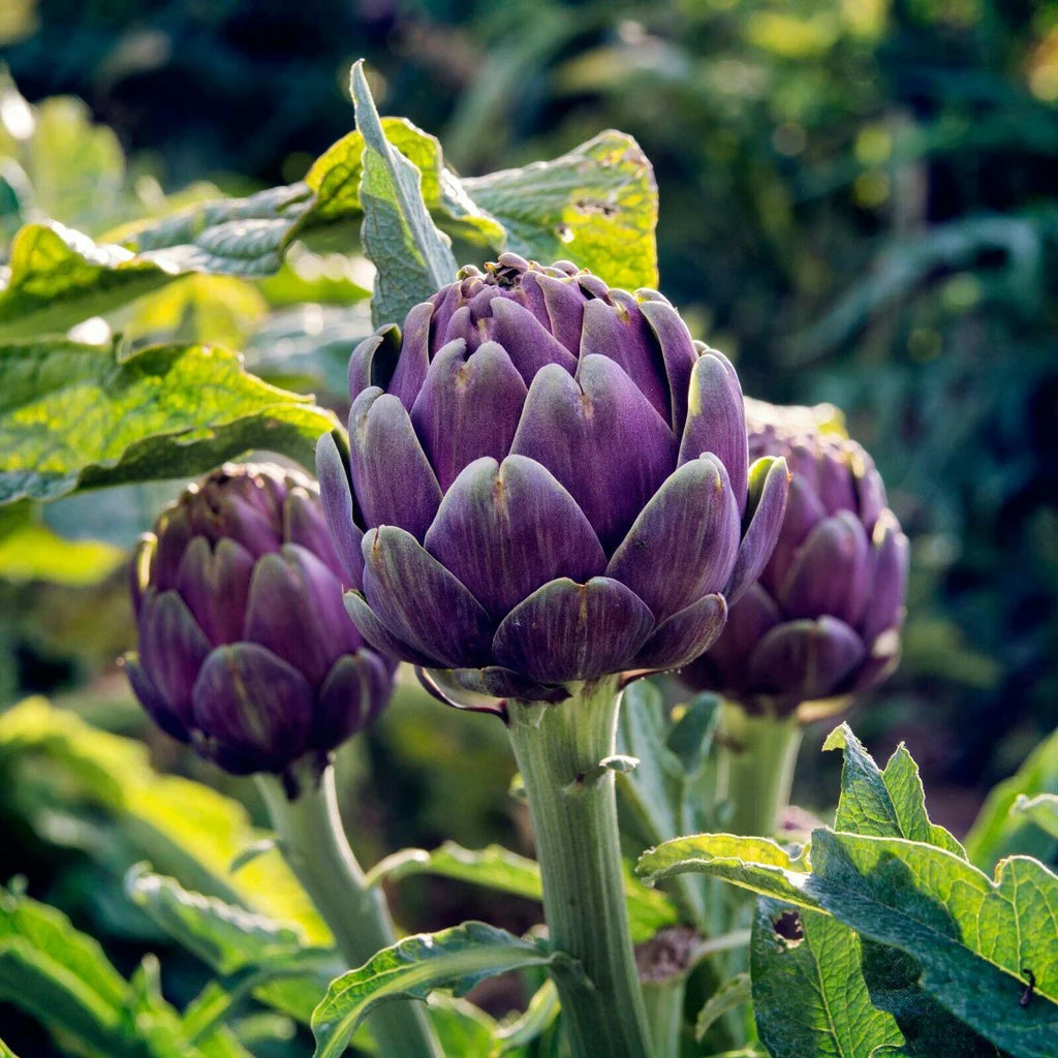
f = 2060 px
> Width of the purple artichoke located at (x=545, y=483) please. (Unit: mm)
Approximately 100 millimeters
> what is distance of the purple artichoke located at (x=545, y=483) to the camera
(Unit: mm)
Approximately 433 millimeters
